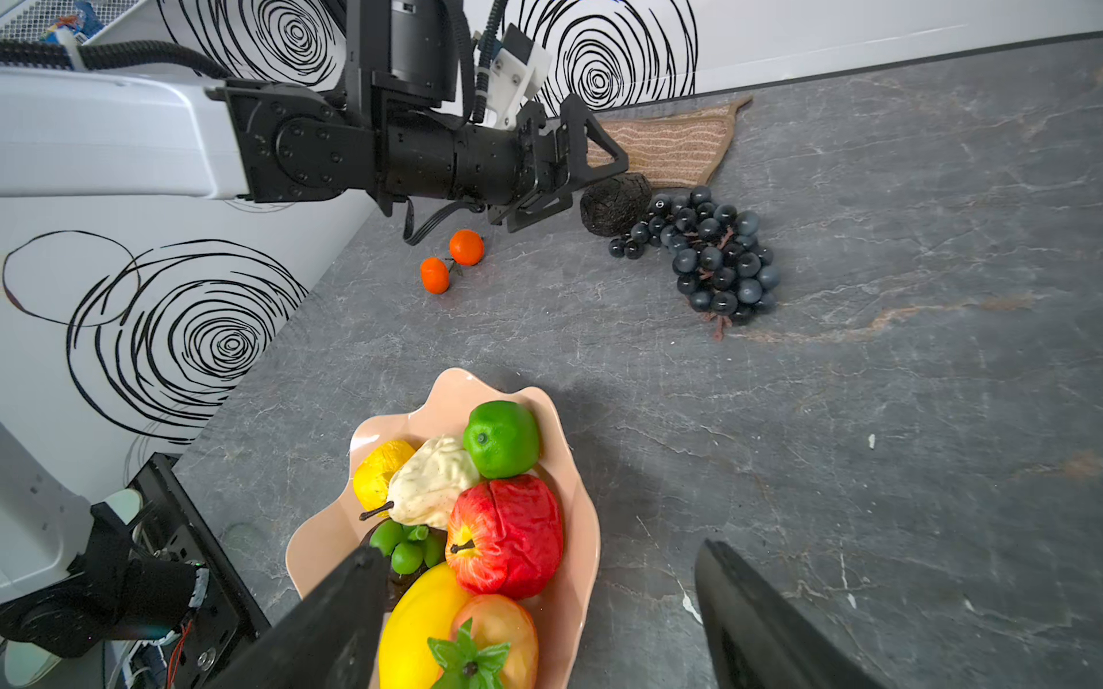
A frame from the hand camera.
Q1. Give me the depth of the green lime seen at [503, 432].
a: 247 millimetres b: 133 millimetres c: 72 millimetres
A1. a

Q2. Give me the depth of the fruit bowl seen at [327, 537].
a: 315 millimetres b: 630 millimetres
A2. a

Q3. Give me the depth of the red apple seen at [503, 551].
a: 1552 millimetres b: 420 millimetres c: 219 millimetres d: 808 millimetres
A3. c

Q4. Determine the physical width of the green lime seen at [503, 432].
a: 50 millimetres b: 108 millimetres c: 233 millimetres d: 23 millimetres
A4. a

